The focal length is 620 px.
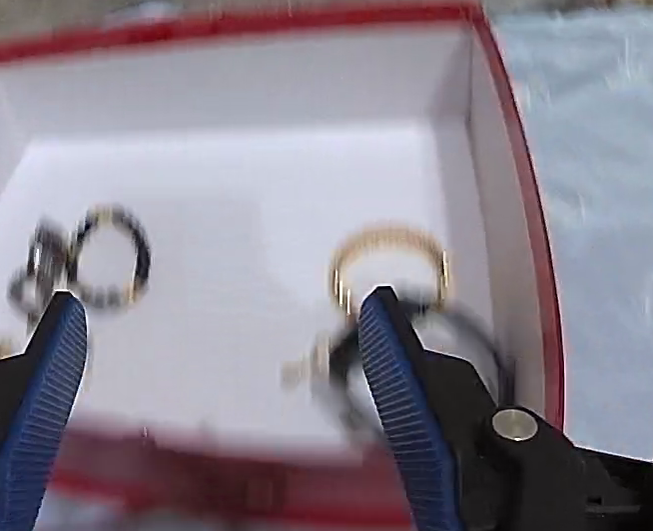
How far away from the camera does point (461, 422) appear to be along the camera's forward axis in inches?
3.40

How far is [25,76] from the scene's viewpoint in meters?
0.36

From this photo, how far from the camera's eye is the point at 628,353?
0.29 m

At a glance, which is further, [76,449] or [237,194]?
[237,194]

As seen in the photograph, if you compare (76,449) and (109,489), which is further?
(109,489)

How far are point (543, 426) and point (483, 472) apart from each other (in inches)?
0.45

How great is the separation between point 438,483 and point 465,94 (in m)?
0.32

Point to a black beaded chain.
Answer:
(110, 256)

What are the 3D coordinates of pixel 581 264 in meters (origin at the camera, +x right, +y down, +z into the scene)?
(0.143, 0.004, 0.327)

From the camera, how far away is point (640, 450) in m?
0.25

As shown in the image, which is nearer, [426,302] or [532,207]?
[532,207]

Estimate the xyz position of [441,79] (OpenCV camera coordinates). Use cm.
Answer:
(7.0, -10.7, 35.1)

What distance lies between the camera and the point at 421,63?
13.52 inches

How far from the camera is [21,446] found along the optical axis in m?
0.08

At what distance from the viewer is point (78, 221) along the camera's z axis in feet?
1.19

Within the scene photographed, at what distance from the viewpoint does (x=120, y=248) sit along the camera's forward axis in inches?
13.63

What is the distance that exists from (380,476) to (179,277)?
0.602 ft

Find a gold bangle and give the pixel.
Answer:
(389, 261)

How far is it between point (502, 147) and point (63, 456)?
232 millimetres
